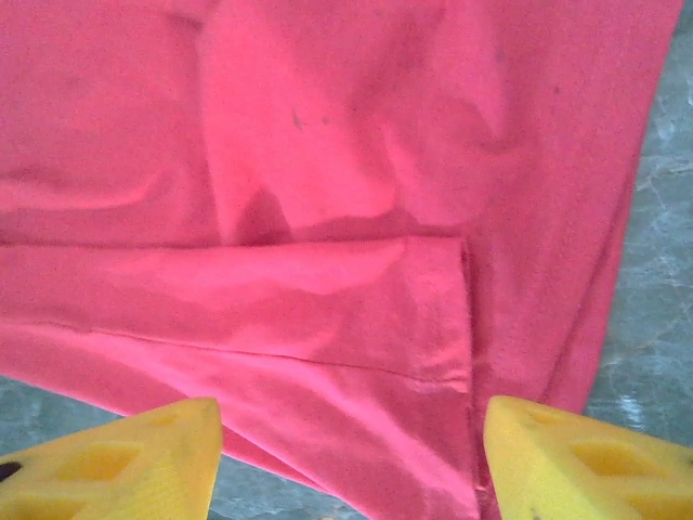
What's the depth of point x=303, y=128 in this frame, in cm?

The depth of point x=303, y=128 is 18.0 cm.

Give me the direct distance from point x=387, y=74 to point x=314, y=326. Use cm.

Between point x=387, y=74 and point x=314, y=326, the distance is 11.0 cm.

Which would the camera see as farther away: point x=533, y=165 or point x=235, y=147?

In terms of distance to the camera, between point x=533, y=165 and point x=235, y=147 the larger belongs to point x=235, y=147.

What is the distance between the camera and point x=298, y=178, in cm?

Point x=298, y=178 is at a depth of 18.4 cm.

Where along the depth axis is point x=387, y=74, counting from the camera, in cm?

The estimated depth of point x=387, y=74 from the camera is 16.7 cm.

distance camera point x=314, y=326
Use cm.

Measured from the camera, point x=314, y=326 is 18.9 cm away.

